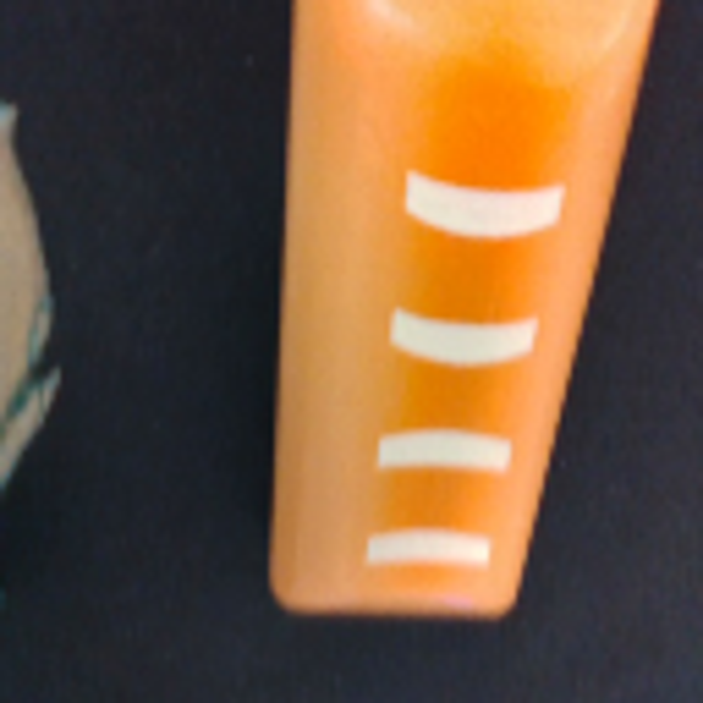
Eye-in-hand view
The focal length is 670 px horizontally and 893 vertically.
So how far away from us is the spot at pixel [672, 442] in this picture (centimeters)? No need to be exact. about 14 centimeters
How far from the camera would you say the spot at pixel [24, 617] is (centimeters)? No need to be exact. about 15 centimeters
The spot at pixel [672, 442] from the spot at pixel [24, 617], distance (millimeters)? about 139 millimeters
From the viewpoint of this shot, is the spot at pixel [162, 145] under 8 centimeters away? nope
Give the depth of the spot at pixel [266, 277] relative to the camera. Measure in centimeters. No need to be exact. about 12 centimeters
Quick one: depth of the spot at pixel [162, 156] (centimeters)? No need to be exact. about 11 centimeters
